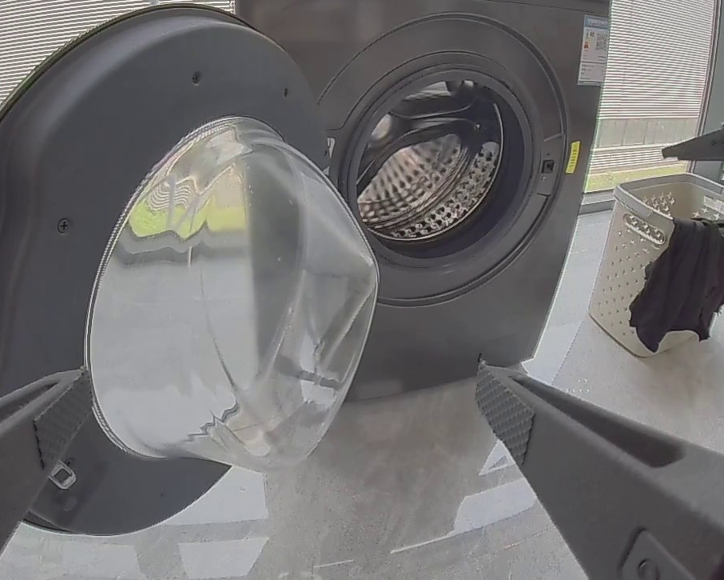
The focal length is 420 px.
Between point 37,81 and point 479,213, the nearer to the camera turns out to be point 37,81.
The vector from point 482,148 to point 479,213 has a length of 12cm.
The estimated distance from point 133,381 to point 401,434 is 62cm.
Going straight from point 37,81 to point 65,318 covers 12cm.
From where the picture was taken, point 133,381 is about 24cm away.
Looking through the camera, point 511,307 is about 80cm away.
